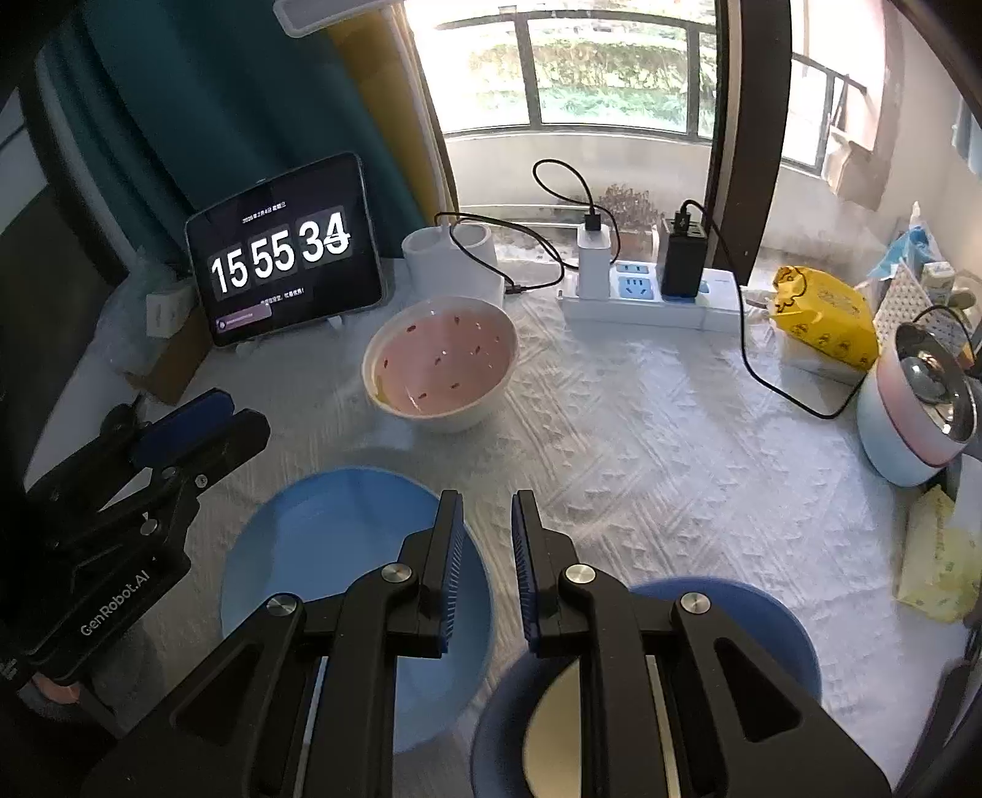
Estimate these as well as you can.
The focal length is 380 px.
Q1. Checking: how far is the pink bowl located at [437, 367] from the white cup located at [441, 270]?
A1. 9.6 cm.

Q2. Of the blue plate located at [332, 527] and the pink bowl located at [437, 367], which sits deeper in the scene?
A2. The pink bowl.

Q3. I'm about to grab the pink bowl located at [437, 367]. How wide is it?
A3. 11.2 cm.

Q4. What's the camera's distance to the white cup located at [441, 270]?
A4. 34.4 cm.

